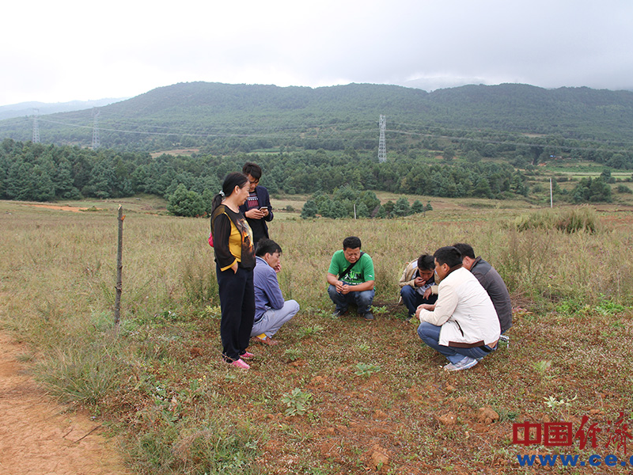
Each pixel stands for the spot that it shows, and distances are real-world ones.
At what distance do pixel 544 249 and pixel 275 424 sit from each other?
5.77 metres

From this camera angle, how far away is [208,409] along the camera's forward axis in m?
3.31

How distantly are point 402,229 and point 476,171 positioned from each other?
6874cm

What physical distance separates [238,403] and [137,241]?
10222 mm

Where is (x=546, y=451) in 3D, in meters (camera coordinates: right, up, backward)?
(1.51, -1.40, -2.84)

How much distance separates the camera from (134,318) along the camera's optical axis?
214 inches

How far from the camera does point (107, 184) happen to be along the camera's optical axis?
64681 millimetres

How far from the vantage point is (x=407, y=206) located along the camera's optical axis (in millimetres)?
49294

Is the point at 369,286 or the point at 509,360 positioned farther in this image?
the point at 369,286

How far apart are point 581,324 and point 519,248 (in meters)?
2.48

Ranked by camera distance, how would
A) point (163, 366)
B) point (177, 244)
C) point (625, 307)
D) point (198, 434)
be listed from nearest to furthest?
point (198, 434)
point (163, 366)
point (625, 307)
point (177, 244)

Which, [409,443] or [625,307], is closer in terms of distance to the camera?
[409,443]

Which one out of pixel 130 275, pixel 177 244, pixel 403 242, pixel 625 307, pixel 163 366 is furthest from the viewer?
pixel 177 244

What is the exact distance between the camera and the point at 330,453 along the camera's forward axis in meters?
2.90

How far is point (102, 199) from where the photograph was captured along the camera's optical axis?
62712 mm

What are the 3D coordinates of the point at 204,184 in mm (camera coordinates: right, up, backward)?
(-16747, 7984, -64718)

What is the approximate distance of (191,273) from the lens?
644cm

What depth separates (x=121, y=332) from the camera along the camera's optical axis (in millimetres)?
4687

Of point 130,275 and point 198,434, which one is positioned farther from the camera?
point 130,275

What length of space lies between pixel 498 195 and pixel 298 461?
2642 inches

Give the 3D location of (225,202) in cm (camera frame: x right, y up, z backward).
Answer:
(-85, 33, -408)

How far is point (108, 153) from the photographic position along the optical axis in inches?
3061

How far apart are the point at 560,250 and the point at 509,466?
7.05 meters
